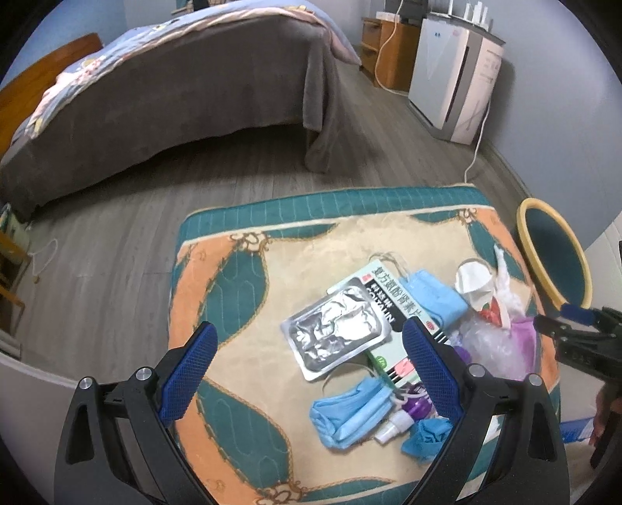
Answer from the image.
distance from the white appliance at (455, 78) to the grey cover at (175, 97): 1.00 m
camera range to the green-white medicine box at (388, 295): 0.24 m
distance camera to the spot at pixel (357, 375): 0.22 m
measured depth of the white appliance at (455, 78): 0.62 m
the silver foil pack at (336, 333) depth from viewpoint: 0.22 m
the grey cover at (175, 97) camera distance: 0.49 m
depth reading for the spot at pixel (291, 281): 0.27 m
